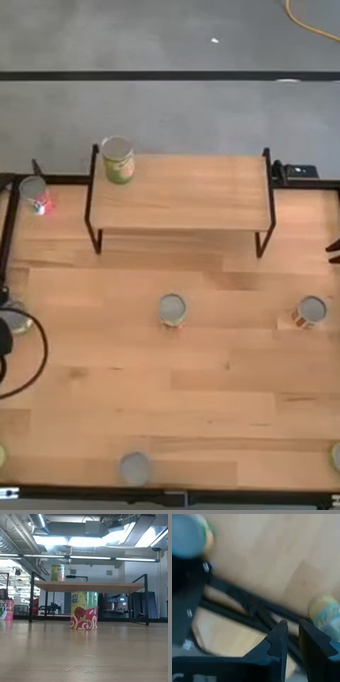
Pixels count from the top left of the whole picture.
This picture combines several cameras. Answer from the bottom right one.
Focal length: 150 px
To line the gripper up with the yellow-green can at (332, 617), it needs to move 3 inches to the right.
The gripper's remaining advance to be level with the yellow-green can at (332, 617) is 5 inches.
